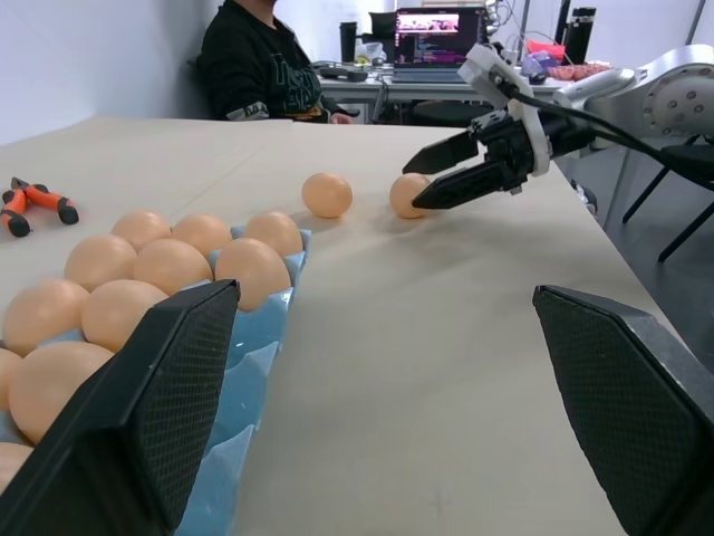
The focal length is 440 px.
1. Depth to the person at pixel (262, 66), please.
a) 30.8 in b) 43.3 in
b
2. Depth to point (249, 161), please.
a) 10.7 in b) 4.9 in c) 23.2 in
c
3. Depth to point (454, 363), please.
a) 37.8 in b) 9.4 in c) 18.9 in d) 75.5 in
b
4. Depth to point (206, 229), please.
a) 6.2 in b) 11.3 in
b
5. Depth to point (64, 201), please.
a) 11.1 in b) 16.1 in
b
6. Depth to point (562, 132), please.
a) 24.9 in b) 14.4 in c) 8.3 in d) 4.8 in
b
7. Tell me the distance from the viewpoint to point (604, 235).
a) 1.6 in b) 7.1 in c) 14.8 in d) 3.4 in
c
8. What depth does the camera see point (590, 270) at?
a) 12.9 in b) 24.4 in
a
